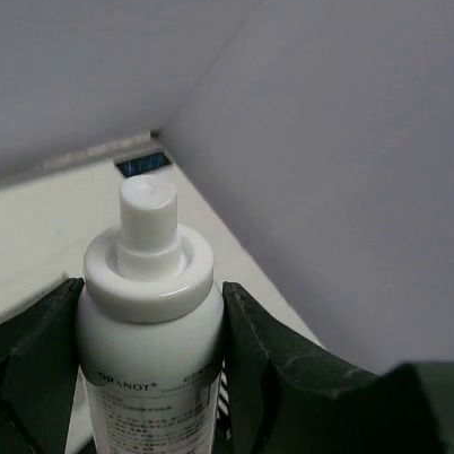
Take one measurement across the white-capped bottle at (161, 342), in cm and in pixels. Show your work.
Physical size: about 3.9 cm
Endpoints: (78, 342), (219, 342)
Apparent size = 219 - 78 = 141 px
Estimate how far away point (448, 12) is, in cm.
46.5
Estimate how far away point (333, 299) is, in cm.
65.6
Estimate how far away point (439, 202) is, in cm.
53.2
